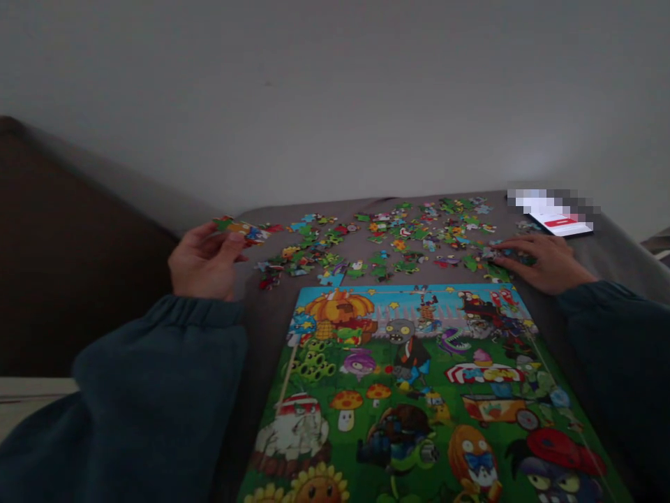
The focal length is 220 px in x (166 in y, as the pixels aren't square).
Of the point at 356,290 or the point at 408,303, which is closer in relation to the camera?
the point at 408,303

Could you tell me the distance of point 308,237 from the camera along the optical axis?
412mm

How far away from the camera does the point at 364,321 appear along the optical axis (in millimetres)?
278

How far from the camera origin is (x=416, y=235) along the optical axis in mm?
368

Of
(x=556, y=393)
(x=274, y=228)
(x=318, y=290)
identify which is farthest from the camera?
(x=274, y=228)

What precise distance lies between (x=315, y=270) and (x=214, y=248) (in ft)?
0.428

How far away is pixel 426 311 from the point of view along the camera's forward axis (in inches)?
10.66

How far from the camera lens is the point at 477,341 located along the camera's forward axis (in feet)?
0.754

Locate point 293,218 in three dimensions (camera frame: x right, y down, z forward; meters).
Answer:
(-0.076, -0.084, 0.460)

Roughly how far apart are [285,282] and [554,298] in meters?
0.356

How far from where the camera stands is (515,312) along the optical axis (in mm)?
241

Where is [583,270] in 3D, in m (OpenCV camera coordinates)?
(0.291, 0.030, 0.209)

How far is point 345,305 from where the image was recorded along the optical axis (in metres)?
0.302

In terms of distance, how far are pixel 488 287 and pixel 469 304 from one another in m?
0.047

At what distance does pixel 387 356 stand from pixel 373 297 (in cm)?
9.4

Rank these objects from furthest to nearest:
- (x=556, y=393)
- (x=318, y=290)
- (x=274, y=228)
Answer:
(x=274, y=228) > (x=318, y=290) > (x=556, y=393)

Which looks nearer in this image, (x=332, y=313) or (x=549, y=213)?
(x=332, y=313)

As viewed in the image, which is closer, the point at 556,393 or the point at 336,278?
the point at 556,393

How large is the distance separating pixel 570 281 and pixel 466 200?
27.4cm

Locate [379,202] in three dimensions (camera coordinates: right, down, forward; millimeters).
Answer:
(91, -135, 454)

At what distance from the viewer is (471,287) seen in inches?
11.10

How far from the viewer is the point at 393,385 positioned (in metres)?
0.221

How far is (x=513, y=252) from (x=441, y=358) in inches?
9.44
